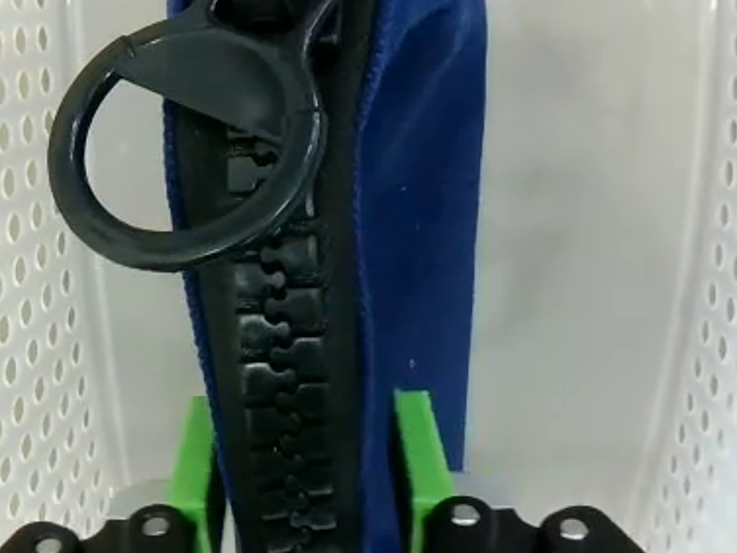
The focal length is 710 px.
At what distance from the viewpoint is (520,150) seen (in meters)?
0.197

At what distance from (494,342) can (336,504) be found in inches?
4.39

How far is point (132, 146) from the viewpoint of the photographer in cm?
19.8

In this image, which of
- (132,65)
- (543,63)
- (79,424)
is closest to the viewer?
(132,65)

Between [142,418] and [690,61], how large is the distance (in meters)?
0.207

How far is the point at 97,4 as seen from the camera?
0.183 m

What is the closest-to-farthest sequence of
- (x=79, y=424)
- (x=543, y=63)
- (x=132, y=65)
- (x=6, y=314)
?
(x=132, y=65), (x=6, y=314), (x=543, y=63), (x=79, y=424)

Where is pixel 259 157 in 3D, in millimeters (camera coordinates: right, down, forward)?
(-15, -16, 97)

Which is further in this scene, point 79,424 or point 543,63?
point 79,424

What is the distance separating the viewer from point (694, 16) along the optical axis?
0.182 meters

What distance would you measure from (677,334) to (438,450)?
12.6 cm

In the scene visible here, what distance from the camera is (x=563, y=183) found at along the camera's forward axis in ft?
0.655

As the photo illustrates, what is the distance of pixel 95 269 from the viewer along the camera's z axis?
8.30 inches

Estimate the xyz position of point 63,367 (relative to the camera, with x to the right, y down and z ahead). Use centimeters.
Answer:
(-9.0, 2.8, 19.8)

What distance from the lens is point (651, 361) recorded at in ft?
0.718

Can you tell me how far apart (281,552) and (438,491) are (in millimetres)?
30

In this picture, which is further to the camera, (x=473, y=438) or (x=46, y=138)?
(x=473, y=438)

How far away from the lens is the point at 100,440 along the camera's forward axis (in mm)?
226

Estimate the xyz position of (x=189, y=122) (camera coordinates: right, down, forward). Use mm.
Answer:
(-25, -21, 96)

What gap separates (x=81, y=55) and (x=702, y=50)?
7.13 inches

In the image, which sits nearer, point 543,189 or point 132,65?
point 132,65

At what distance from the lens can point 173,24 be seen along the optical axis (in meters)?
0.094

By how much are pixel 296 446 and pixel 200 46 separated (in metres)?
0.062
